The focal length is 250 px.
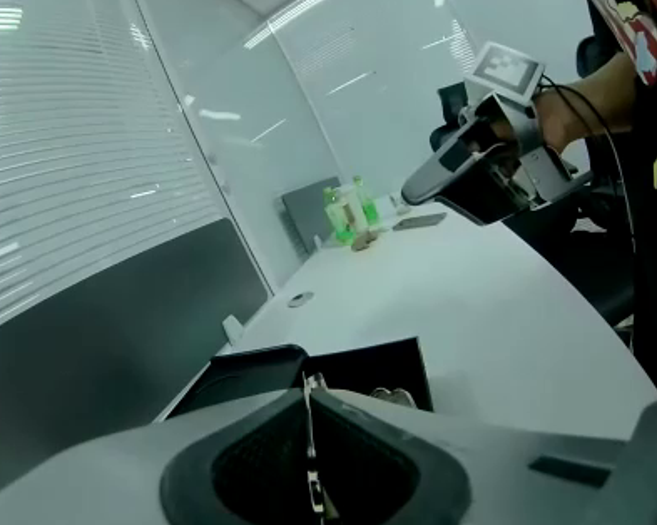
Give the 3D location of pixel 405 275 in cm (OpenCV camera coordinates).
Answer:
(15.2, 2.4, 49.3)

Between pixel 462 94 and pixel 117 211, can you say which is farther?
pixel 462 94

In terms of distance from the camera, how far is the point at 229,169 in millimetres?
672

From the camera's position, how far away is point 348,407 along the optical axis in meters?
0.087

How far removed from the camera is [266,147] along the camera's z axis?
2.950 ft

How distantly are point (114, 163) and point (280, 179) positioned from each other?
0.615 m

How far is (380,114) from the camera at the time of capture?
1492 millimetres

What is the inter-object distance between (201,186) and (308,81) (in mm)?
1448

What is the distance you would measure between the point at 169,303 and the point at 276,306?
0.270m

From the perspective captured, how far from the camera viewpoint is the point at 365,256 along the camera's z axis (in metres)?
0.689

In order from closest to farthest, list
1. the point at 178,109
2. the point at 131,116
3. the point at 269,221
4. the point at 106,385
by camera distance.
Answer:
the point at 106,385 < the point at 131,116 < the point at 178,109 < the point at 269,221

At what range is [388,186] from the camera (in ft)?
5.418

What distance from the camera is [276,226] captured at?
818 mm

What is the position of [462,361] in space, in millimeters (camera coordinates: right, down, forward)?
(144, 104, 245)

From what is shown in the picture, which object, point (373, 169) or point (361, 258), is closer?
point (361, 258)

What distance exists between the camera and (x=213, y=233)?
0.519 metres

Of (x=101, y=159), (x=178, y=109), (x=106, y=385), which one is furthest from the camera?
(x=178, y=109)

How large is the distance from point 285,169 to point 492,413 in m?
0.999

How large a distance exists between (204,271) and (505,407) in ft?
1.671

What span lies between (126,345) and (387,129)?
1.707m

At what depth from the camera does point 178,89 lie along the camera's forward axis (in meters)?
0.545

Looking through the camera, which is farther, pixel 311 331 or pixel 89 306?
pixel 311 331

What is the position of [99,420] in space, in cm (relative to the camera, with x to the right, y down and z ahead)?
(-29.8, 21.2, 22.0)
